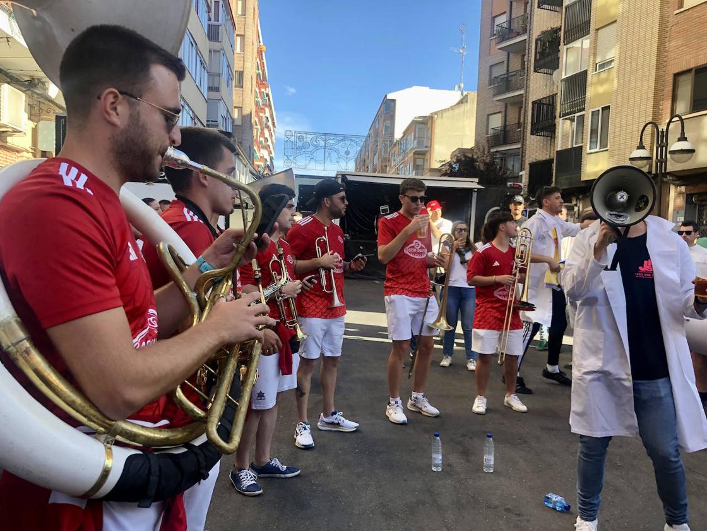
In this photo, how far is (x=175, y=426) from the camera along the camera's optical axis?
1.43 m

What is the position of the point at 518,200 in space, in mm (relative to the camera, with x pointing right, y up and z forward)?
(2262, 895, 7085)

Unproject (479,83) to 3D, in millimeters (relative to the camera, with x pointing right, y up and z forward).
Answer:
(9036, 13059, 37121)

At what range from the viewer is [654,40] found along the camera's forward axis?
55.8 feet

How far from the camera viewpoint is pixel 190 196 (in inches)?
95.9

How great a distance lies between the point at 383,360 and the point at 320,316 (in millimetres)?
3027

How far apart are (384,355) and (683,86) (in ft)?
49.2

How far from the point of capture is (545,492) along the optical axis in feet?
11.6

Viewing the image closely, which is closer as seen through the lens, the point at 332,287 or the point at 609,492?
the point at 609,492

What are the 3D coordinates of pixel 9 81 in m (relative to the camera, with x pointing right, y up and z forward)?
(-7.20, 3.84, 10.91)

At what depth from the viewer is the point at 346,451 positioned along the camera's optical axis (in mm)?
4176

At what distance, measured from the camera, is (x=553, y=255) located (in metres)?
6.09

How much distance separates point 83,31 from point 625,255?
2766 mm

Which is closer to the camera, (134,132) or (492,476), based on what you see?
(134,132)

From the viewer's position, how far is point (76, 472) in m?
1.02

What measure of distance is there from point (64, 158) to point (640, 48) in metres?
20.8

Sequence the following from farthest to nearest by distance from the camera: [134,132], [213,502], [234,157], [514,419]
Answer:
[514,419], [213,502], [234,157], [134,132]

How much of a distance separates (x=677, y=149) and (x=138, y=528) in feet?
42.8

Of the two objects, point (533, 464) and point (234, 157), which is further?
point (533, 464)

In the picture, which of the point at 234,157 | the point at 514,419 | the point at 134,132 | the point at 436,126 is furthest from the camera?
the point at 436,126

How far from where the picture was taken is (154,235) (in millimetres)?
1614

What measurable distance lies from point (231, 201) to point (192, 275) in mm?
933

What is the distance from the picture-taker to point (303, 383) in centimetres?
434
